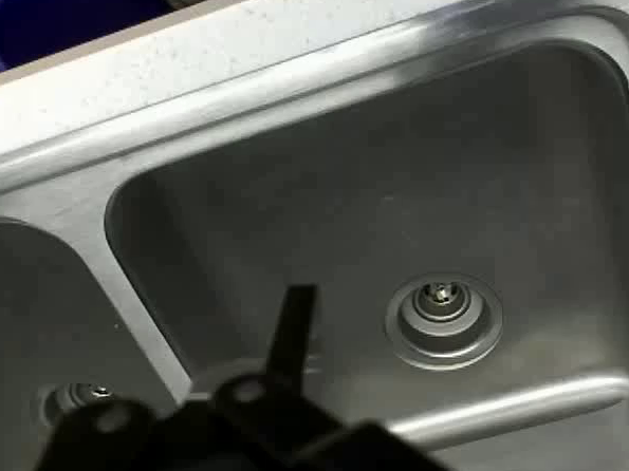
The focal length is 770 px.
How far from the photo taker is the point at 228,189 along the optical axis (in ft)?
2.145

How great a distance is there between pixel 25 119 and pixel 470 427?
0.502 meters

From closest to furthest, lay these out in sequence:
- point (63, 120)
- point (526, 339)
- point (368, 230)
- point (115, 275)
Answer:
1. point (63, 120)
2. point (115, 275)
3. point (368, 230)
4. point (526, 339)

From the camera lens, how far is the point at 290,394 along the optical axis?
11.3 cm

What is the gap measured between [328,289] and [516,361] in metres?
0.201

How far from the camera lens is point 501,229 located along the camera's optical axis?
0.662 m

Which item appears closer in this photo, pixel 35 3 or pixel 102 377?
pixel 102 377

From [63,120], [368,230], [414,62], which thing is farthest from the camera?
[368,230]

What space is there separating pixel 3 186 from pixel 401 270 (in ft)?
1.102

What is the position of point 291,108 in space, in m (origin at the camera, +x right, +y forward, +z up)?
(-0.014, 0.479, 0.079)

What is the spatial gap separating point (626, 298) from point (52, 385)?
555 mm

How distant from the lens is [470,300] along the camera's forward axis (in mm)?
723

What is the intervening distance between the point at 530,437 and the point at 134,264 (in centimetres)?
41.7

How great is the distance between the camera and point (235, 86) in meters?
0.470

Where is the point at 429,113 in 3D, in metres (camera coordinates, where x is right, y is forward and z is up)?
(0.092, 0.607, 0.097)

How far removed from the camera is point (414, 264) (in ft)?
2.265

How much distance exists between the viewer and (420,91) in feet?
1.960

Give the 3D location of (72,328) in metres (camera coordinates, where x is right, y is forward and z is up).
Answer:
(-0.225, 0.751, -0.088)

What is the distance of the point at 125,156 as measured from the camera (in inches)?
19.87

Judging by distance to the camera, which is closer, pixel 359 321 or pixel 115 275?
pixel 115 275

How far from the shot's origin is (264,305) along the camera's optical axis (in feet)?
2.362

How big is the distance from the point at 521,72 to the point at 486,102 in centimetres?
3.6

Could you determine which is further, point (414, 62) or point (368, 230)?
point (368, 230)
